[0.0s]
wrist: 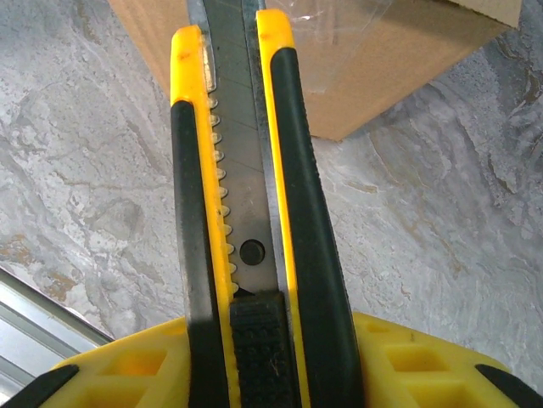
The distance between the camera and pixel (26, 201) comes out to 228 mm.
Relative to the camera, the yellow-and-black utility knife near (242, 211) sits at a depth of 76 mm.
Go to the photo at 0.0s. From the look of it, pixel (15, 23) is 228 mm from the camera.
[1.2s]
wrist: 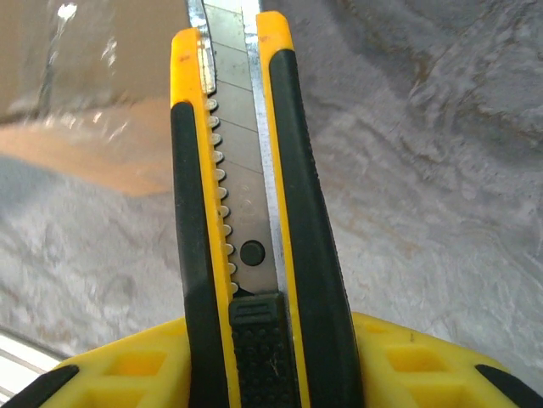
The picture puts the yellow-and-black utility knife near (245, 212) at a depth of 75 mm.
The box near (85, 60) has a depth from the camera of 152 mm.
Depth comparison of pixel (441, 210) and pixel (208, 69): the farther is pixel (441, 210).
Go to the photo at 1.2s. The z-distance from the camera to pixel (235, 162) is 77 mm.
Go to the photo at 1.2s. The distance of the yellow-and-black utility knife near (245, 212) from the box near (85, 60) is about 131 mm.
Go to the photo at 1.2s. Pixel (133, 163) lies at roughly 229 mm from the camera.
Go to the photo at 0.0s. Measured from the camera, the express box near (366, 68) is 142 mm away.
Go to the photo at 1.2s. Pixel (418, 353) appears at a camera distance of 71 mm.
